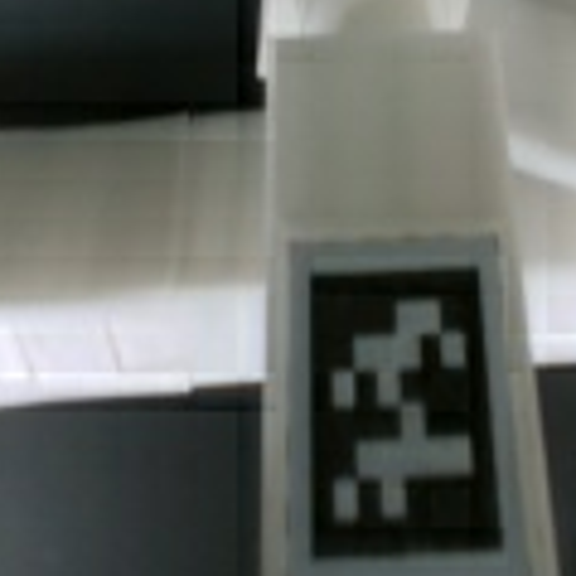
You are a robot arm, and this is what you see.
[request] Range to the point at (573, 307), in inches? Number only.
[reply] 6.3
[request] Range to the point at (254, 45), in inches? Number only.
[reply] 6.9
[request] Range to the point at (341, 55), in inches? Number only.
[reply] 3.5
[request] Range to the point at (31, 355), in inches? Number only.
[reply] 7.1
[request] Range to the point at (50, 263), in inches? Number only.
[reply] 6.9
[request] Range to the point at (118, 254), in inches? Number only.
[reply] 6.9
